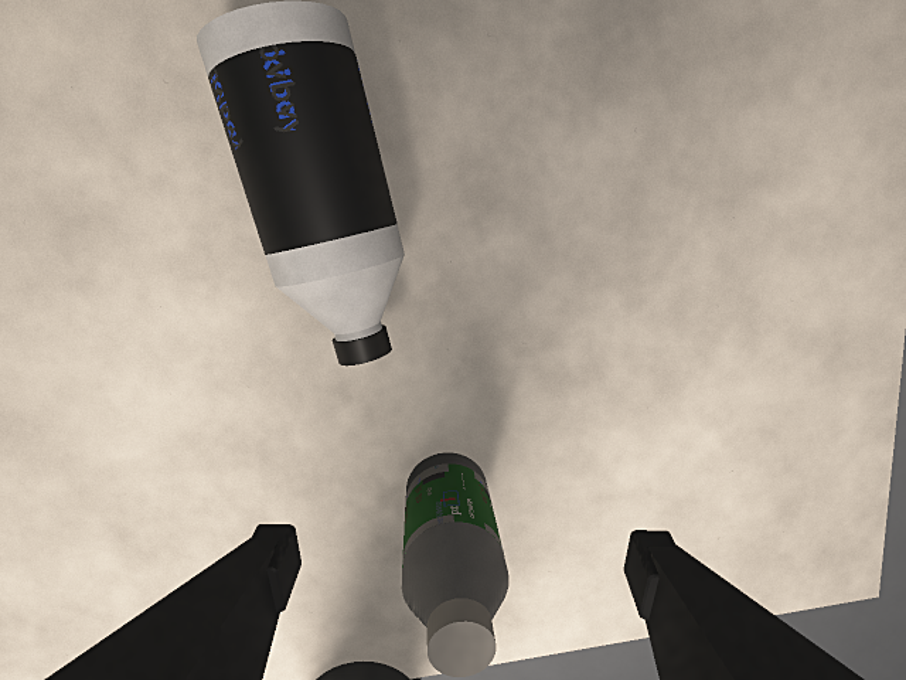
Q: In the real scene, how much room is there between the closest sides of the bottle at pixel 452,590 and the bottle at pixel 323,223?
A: 8.6 cm
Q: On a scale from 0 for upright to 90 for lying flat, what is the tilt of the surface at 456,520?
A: 0 degrees
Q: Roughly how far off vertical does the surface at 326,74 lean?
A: 51 degrees
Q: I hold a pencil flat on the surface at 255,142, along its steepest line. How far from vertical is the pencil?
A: 63 degrees
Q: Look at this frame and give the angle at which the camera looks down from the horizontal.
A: 75 degrees
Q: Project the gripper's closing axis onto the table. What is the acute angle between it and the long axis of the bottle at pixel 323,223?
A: 77 degrees
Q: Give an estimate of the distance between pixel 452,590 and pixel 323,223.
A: 17.7 cm
